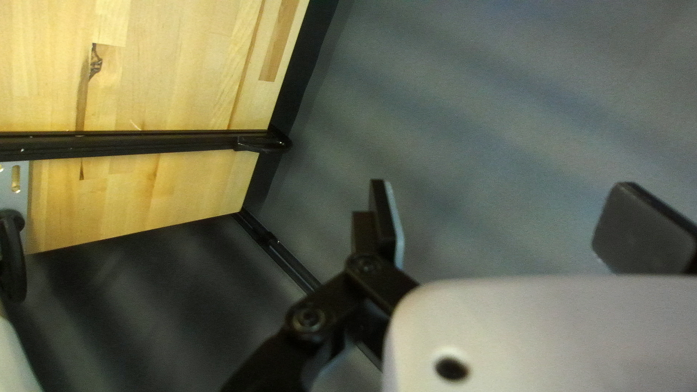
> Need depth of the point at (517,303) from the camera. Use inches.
About 2.9 inches
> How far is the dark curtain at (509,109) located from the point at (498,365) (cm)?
About 51.9 centimetres
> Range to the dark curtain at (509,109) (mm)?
About 521 millimetres
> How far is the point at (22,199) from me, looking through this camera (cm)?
About 38.0 centimetres
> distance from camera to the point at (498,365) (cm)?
About 6.4 centimetres
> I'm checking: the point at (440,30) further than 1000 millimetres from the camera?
No
